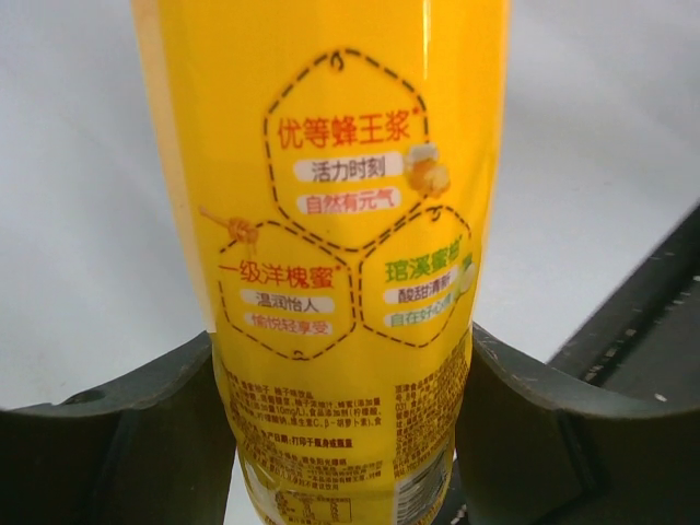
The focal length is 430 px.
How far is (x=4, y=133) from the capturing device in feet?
1.154

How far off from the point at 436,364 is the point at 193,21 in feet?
0.221

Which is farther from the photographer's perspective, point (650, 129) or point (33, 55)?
point (33, 55)

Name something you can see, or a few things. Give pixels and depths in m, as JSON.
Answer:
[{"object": "yellow bottle", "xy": [350, 219], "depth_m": 0.063}]

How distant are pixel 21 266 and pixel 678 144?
0.512m

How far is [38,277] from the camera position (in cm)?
31.6

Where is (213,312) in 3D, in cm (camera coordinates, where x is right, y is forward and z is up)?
(-2.5, 7.6, -0.8)

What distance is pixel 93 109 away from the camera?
1.167 feet

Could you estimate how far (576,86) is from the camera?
0.346m

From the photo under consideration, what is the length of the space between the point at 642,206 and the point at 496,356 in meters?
0.291

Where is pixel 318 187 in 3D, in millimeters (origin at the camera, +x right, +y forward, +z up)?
(-5, 61, 11)

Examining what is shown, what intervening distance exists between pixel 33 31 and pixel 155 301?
0.287 metres

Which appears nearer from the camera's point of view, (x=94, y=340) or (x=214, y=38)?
(x=214, y=38)

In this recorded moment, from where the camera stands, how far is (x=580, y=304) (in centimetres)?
29.8

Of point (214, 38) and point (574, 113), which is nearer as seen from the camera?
point (214, 38)

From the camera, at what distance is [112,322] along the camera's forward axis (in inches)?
11.98

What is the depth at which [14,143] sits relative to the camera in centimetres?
34.9

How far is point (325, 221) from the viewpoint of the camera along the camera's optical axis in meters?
0.063
